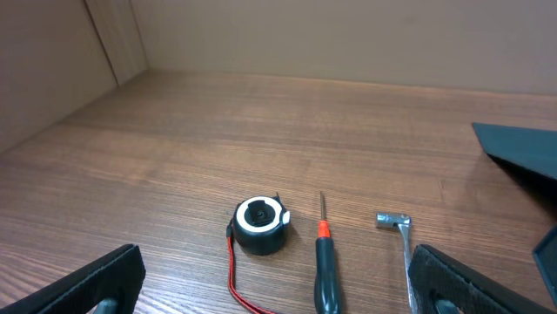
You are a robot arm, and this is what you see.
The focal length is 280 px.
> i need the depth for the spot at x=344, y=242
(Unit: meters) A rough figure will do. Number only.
0.28
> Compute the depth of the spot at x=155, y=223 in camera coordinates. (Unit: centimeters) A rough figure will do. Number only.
31
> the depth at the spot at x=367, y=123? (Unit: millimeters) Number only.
459
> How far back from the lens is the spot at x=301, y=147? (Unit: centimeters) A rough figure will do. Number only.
41
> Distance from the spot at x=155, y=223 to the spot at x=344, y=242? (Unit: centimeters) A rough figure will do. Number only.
20
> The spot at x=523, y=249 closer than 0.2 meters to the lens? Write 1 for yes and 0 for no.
0
